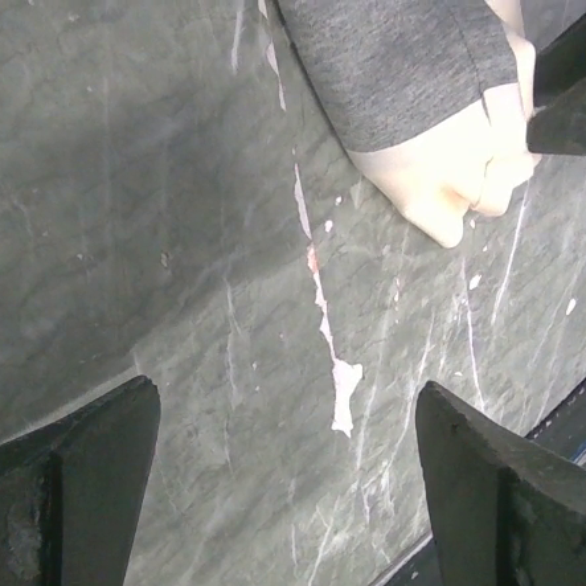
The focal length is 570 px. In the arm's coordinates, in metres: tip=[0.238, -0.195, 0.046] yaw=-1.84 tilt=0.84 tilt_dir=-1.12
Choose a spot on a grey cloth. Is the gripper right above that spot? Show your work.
Grey cloth: at (405, 58)
Spot straight below the gripper: (210, 343)
Gap right in the picture ≈ 0.053 m
Gap up in the picture ≈ 0.081 m
Picture right, in the arm's axes = (cos(yaw), sin(yaw)) = (cos(-1.84), sin(-1.84)) = (-0.266, -0.964)
Picture up, in the arm's axes = (-sin(yaw), cos(yaw)) = (0.964, -0.266)
Move = gap right * picture right + gap up * picture up = 0.053 * (-0.266, -0.964) + 0.081 * (0.964, -0.266) = (0.064, -0.073) m
Goal = tip + move = (0.238, -0.195) + (0.064, -0.073) = (0.302, -0.268) m
Distance to move = sqrt(0.064^2 + (-0.073)^2) = 0.097 m
Lined up (within 0.02 m)? 0.097 >= 0.02, so no
